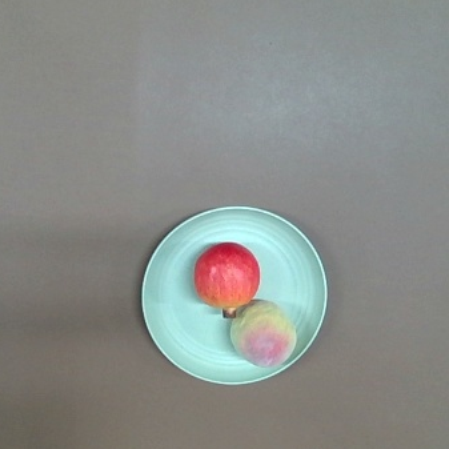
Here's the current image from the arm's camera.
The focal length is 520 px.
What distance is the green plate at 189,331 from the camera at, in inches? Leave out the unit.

26.1

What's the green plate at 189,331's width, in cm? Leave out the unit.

22.9

